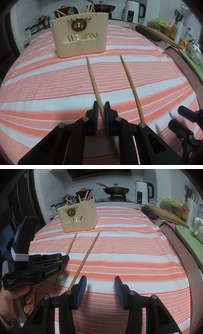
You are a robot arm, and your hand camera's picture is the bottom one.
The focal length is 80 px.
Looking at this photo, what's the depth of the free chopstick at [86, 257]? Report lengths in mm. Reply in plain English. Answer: Looks like 204 mm.
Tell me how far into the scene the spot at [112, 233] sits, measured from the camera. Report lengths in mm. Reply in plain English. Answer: Depth: 271 mm.
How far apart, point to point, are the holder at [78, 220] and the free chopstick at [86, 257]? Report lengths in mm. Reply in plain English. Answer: My estimate is 179 mm.
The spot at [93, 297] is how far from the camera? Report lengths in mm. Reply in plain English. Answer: Estimated at 130 mm.
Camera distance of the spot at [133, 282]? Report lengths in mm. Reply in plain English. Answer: 139 mm, roughly.
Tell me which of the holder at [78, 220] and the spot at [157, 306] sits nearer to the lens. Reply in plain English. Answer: The spot at [157, 306], it seems.
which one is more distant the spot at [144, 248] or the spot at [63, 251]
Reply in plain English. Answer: The spot at [63, 251] is more distant.
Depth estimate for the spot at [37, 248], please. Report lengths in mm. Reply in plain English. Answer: Looks like 289 mm.
